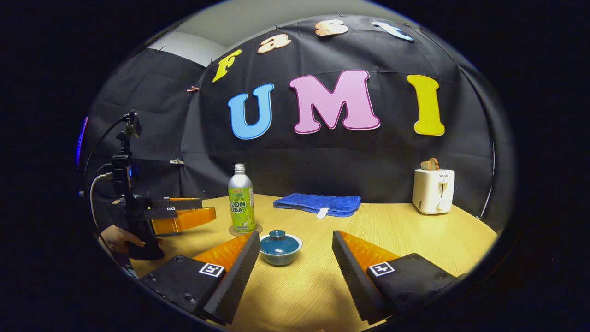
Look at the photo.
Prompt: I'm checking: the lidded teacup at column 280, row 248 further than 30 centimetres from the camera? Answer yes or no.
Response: no

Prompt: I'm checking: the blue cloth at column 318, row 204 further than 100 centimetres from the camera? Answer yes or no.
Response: no

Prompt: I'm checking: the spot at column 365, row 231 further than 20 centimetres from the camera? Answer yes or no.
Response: yes

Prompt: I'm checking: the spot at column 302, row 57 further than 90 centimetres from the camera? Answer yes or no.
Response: no

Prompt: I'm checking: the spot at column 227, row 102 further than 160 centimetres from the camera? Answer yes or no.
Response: no

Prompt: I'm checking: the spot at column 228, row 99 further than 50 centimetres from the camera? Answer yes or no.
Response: yes

